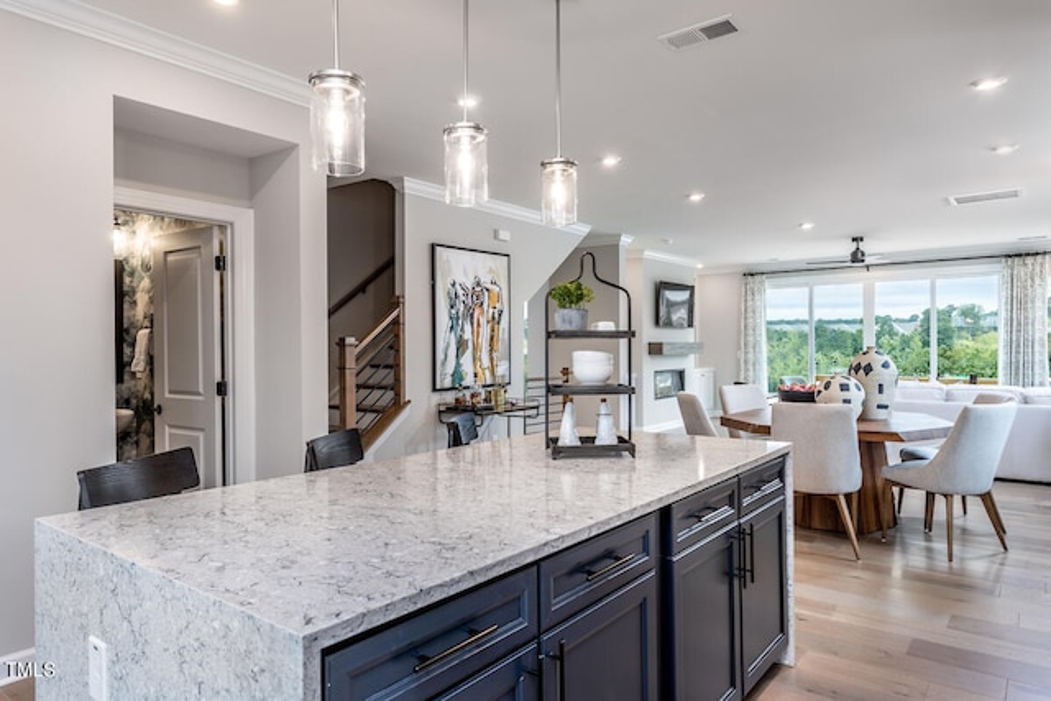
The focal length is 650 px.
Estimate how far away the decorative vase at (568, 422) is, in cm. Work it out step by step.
Opposite edges: (569, 398), (568, 446)
Real span ≈ 18.0 cm
Apparent span = √((569 − 568)² + (446 − 398)²) = 48 px
Distance = focal length × real span ÷ apparent span = 650 × 18.0 ÷ 48 = 243.8 cm
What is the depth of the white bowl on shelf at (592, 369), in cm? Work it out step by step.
Opposite edges: (571, 367), (613, 367)
Real span ≈ 15.4 cm
Apparent span = 613 − 571 = 42 px
Distance = focal length × real span ÷ apparent span = 650 × 15.4 ÷ 42 = 238.3 cm
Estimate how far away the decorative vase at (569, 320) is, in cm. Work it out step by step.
Opposite edges: (554, 319), (588, 319)
Real span ≈ 13.1 cm
Apparent span = 588 − 554 = 34 px
Distance = focal length × real span ÷ apparent span = 650 × 13.1 ÷ 34 = 250.4 cm
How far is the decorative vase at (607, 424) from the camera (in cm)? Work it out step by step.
Opposite edges: (605, 398), (604, 445)
Real span ≈ 17.8 cm
Apparent span = √((605 − 604)² + (445 − 398)²) = 47 px
Distance = focal length × real span ÷ apparent span = 650 × 17.8 ÷ 47 = 246.2 cm
